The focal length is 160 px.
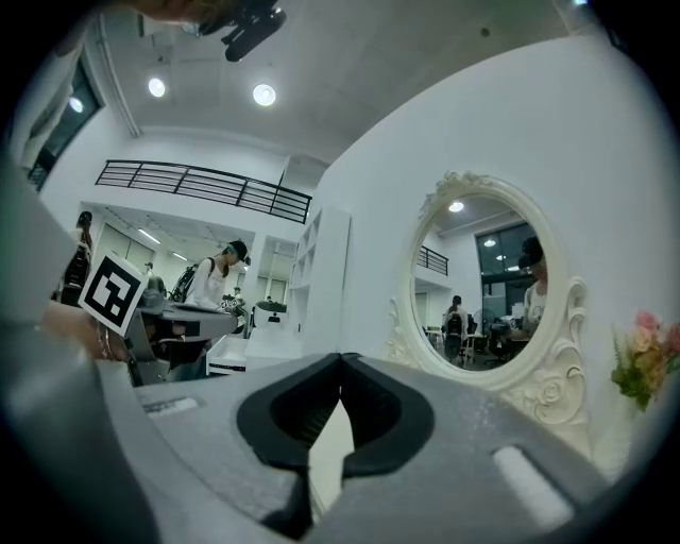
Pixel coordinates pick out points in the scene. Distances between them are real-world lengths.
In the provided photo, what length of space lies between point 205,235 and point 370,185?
13.849 feet

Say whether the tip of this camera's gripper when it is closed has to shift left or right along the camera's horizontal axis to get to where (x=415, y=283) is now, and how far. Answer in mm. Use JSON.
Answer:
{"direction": "right", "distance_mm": 318}

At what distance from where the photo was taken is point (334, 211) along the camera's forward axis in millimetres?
1273

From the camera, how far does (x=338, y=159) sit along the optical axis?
230.1cm

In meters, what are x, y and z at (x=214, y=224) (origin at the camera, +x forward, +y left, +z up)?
(2.857, 2.710, 0.981)

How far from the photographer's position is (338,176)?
6.661 ft

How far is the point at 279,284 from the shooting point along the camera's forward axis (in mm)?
4035

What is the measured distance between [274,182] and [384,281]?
407.0 cm

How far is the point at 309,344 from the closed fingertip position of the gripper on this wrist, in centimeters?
102.7

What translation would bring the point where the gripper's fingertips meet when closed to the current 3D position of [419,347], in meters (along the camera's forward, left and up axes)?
(0.375, -0.276, -0.212)

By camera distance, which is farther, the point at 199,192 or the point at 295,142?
the point at 295,142

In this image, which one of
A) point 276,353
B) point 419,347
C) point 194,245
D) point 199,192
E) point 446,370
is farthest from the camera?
point 194,245

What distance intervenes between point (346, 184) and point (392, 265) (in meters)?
1.291

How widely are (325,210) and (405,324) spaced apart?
3.382 feet

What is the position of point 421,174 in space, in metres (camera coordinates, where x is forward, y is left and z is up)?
(0.683, -0.407, 0.480)

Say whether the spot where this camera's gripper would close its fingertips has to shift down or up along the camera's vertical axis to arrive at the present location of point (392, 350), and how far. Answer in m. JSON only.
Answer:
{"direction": "down", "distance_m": 0.266}

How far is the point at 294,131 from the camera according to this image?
332.8 centimetres

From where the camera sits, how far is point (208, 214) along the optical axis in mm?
2764

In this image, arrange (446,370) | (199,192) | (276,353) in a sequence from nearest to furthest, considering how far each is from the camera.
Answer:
(446,370), (276,353), (199,192)

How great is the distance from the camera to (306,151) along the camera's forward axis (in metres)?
3.746

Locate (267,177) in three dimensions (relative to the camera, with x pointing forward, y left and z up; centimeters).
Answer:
(354.5, 185.5, 235.5)

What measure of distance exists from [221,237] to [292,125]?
3382mm

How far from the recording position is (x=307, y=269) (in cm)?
133.2

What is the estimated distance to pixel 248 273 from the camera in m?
2.862

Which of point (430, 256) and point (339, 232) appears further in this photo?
point (339, 232)

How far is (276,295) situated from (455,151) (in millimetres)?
4227

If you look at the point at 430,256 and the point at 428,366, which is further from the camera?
the point at 430,256
